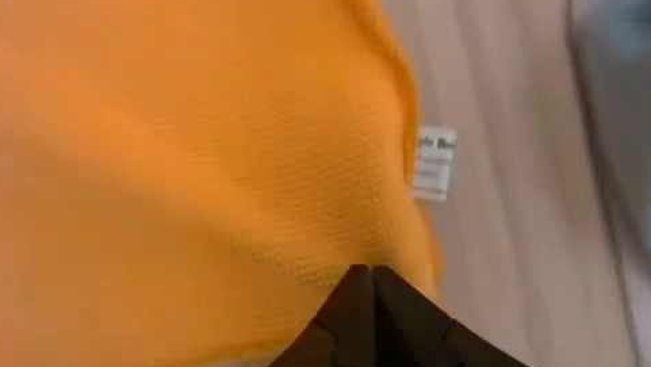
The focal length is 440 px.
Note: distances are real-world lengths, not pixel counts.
Input: So how far is the spot at pixel x=115, y=141 from the spot at pixel x=410, y=337? A rough figure will do. Write numbers in words.
Output: ten centimetres
Input: Camera-to-spot at pixel x=81, y=156 range? A rough figure will do. Write numbers in words.
Output: twelve centimetres
Input: Range to the spot at pixel x=283, y=216? A rough figure will do. Write numbers in words.
Output: twelve centimetres
Input: Need to know the nearer one: the spot at pixel x=410, y=337 or the spot at pixel x=122, y=363.
Output: the spot at pixel x=410, y=337
Input: Let me know the depth of the spot at pixel x=248, y=247. A rough figure will do. Write numbers in words.
Output: twelve centimetres
Input: Work out how far the spot at pixel x=115, y=141 is from the camera's viewpoint. A rough figure will do. Write numbers in words.
Output: twelve centimetres
